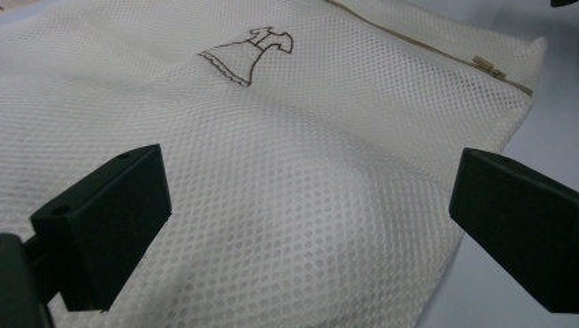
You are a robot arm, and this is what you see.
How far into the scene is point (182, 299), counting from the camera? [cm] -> ~10.9 centimetres
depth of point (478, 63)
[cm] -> ~24.2 centimetres
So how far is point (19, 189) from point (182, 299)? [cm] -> ~9.0 centimetres
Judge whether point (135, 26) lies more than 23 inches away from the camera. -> No
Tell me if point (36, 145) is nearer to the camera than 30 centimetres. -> Yes
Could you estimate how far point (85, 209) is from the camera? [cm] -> ~6.2 centimetres
